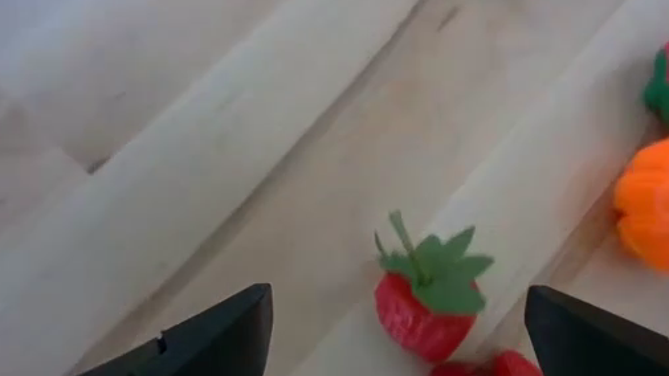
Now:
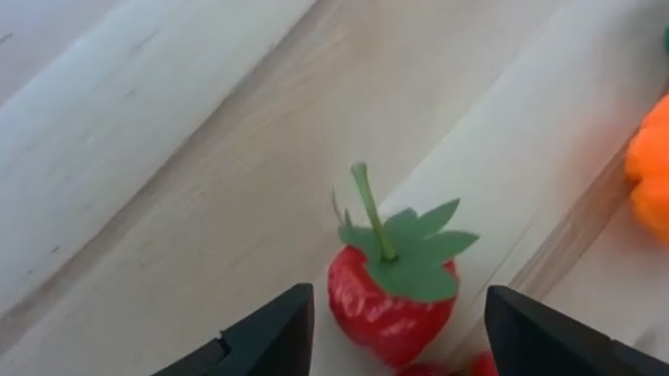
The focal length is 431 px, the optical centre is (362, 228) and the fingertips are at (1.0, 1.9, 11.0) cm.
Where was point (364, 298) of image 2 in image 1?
[407, 312]
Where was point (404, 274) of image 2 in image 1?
[438, 293]
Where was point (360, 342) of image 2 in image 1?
[406, 346]
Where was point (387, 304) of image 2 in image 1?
[426, 316]
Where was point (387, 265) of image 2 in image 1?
[424, 286]
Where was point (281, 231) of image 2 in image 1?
[334, 261]
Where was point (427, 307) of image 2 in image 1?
[456, 318]
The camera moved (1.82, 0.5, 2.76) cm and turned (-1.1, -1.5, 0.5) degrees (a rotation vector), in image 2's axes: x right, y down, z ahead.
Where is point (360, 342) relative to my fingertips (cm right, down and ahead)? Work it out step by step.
Same point in image 1: (406, 346)
Lens distortion: small
With the camera's turn undone = (406, 346) rotated by (1.1, 1.5, -0.5) degrees = (418, 337)
Shift in x = 418 - 360 = 58 px
Pixels from centre = 418 - 362 = 56 px
Depth = (focal length · move right - pixels from centre · move ahead) / shift = (431 · 1.82 - 56 · 2.76) / 58 = (784.42 - 154.56) / 58 = 629.86 / 58 = 10.9 cm
Right of the camera = (x - centre x) · depth / focal length = (360 - 362) · 10.9 / 431 = -0.1 cm
Down from the camera = (y - centre y) · depth / focal length = (342 - 228) · 10.9 / 431 = 2.9 cm
From the fingertips = (right, down, depth) - fingertips = (-0.1, 2.9, 10.9) - (1.0, 1.9, 11.0) = (-1.1, 1.0, -0.1) cm
Would the fingertips close on that exact spot? yes
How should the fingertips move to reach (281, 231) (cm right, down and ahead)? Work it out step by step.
Same point in image 1: (334, 261)
Lens distortion: small
With the camera's turn undone = (334, 261) rotated by (1.1, 1.5, -0.5) degrees = (346, 253)
Shift in x = 346 - 281 = 65 px
Pixels from centre = 346 - 362 = -16 px
Depth = (focal length · move right - pixels from centre · move ahead) / shift = (431 · 1.82 - (-16) · 2.76) / 65 = (784.42 - (-44.16)) / 65 = 828.58 / 65 = 12.7 cm
Right of the camera = (x - centre x) · depth / focal length = (281 - 362) · 12.7 / 431 = -2.4 cm
Down from the camera = (y - centre y) · depth / focal length = (231 - 228) · 12.7 / 431 = 0.1 cm
From the fingertips = (right, down, depth) - fingertips = (-2.4, 0.1, 12.7) - (1.0, 1.9, 11.0) = (-3.4, -1.8, 1.7) cm
Would the fingertips close on that exact spot? no
